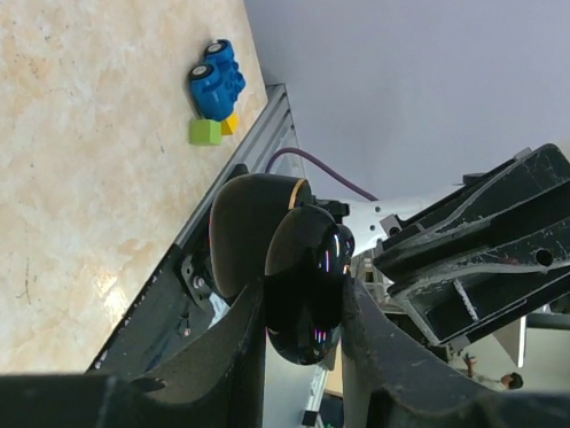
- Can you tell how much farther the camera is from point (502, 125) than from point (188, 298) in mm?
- 208 mm
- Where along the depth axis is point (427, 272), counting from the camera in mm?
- 200 mm
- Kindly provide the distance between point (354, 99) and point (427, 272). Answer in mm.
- 623 mm
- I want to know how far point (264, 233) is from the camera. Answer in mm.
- 152 mm
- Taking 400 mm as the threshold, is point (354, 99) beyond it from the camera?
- Yes
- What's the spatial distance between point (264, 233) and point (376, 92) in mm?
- 662 mm
